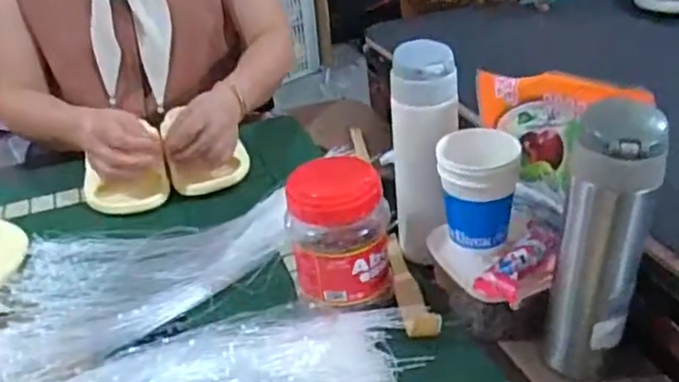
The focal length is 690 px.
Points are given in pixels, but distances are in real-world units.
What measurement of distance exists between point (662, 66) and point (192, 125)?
29.41 inches

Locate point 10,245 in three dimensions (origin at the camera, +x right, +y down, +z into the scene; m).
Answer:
(-0.370, 0.061, 0.791)

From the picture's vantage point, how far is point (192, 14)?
3.598ft

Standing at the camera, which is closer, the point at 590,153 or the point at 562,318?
the point at 590,153

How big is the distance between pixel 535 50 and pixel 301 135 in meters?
0.488

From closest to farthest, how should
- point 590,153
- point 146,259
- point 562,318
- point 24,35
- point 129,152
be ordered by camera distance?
point 590,153
point 562,318
point 146,259
point 129,152
point 24,35

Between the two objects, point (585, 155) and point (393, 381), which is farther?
point (393, 381)

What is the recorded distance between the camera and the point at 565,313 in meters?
0.561

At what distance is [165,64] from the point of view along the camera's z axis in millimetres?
1091

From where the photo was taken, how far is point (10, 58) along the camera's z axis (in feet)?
3.538

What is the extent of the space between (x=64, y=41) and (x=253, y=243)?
521 millimetres

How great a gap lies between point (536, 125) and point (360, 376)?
0.265 metres

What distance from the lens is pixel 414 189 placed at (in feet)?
2.333

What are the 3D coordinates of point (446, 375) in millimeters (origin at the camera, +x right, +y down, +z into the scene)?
(89, 154, 576)

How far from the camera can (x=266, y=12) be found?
1154 millimetres

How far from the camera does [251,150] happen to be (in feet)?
3.339

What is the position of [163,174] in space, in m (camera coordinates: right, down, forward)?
(-0.228, -0.022, 0.904)

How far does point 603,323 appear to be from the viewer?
1.800ft

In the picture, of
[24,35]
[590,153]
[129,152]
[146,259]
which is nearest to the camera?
[590,153]

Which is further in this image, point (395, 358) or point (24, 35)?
point (24, 35)

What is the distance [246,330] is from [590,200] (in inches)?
11.85

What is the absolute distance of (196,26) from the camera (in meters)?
1.108

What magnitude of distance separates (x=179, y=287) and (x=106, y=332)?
0.083 m
